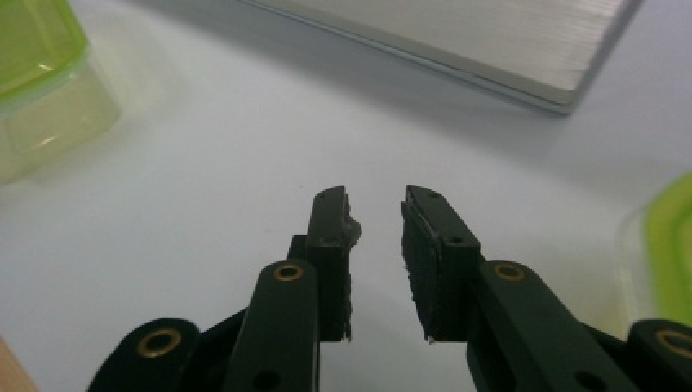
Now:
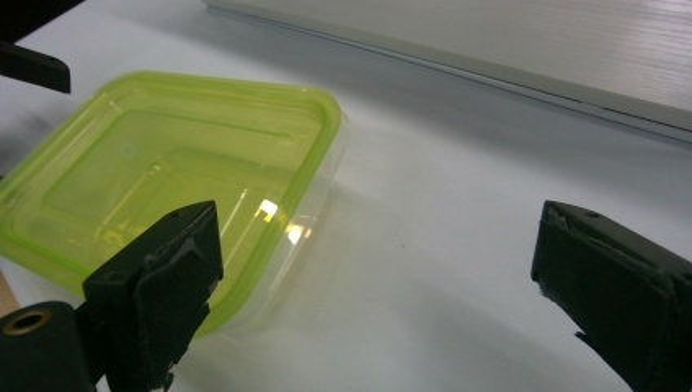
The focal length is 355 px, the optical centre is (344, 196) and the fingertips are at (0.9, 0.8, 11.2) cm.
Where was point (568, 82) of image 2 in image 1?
[449, 52]
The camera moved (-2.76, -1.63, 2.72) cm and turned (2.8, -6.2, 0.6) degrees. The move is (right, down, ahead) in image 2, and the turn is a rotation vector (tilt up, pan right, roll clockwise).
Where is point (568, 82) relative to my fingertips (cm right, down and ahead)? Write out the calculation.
Match in image 1: (449, 52)
Lens distortion: small
Without the rotation = (449, 52) rotated by (-2.8, 6.2, -0.6) degrees = (488, 65)
Disparity in x = 488 - 568 = -80 px
Pixels from centre = 488 - 344 = 144 px
Depth = (focal length * move right - pixels from centre * move ahead) / disparity = (355 * (-2.76) - 144 * 2.72) / (-80) = (-979.8 - 391.68) / (-80) = -1371.48 / (-80) = 17.1 cm
Right of the camera ~ 10.9 cm
Down from the camera ~ -5.6 cm
Offset = (right, down, depth) - fingertips = (10.9, -5.6, 17.1) - (0.9, 0.8, 11.2) = (10.0, -6.4, 5.9) cm
Between the fingers? no
